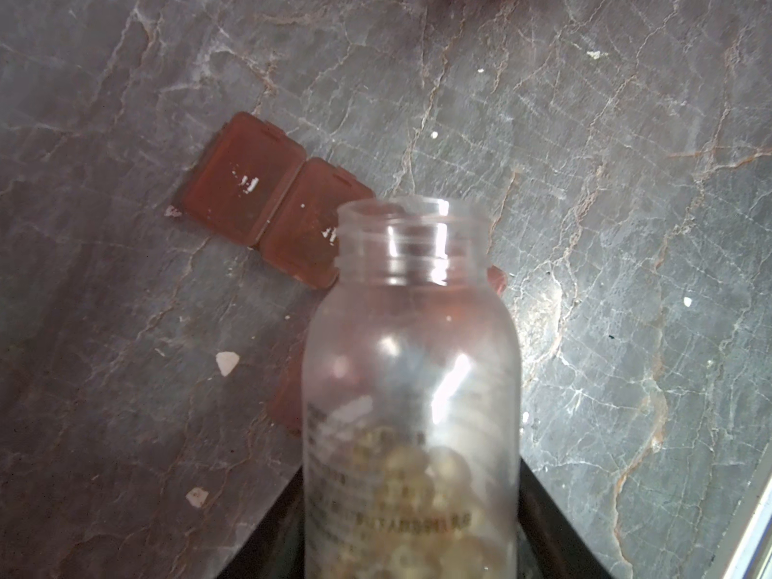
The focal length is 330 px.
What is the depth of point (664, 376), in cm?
16.0
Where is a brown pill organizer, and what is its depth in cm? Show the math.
Position in the image: (262, 196)
Endpoints: (251, 247), (306, 155)
Apparent size = √((306 − 251)² + (247 − 155)²) = 107 px
Actual size ≈ 3.6 cm
Distance from the camera = focal length × actual size / apparent size = 330 × 3.6 / 107 = 11.1 cm
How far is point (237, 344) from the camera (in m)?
0.13
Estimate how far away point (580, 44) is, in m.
0.16
